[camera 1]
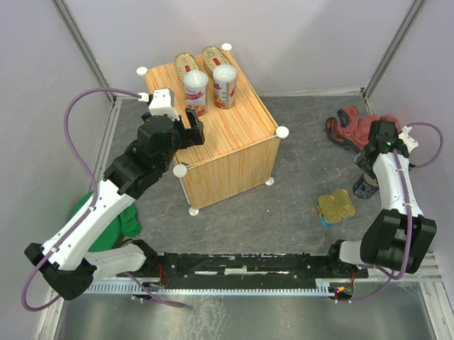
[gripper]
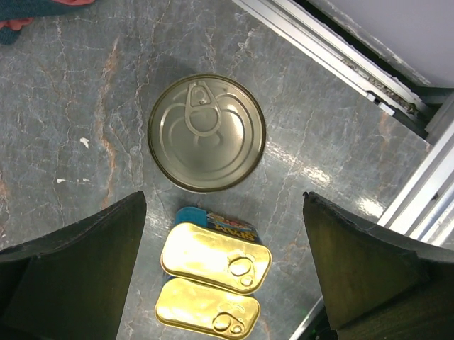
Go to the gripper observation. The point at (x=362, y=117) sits 11.4 in from the camera.
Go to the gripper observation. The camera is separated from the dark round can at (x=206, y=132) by 6.8 in.
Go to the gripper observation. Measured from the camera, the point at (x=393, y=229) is 12.8 in away.
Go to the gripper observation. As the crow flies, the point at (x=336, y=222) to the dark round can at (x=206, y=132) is 3.8 in.
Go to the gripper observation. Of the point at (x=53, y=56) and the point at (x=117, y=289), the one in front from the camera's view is the point at (x=117, y=289).
